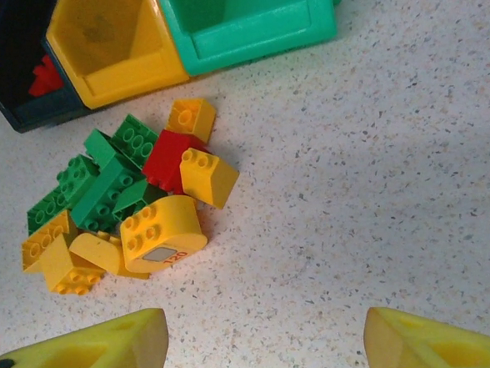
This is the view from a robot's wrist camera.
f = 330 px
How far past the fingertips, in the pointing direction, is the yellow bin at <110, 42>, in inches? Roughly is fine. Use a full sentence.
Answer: The approach depth from the fingertips to the yellow bin at <110, 42> is about 12in.
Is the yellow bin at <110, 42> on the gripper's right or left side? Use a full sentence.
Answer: With respect to the fingers, the yellow bin at <110, 42> is located on the left.
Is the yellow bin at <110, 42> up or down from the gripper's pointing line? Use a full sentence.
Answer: In the end effector's frame, pointing straight at the yellow bin at <110, 42> requires the gripper to move up.
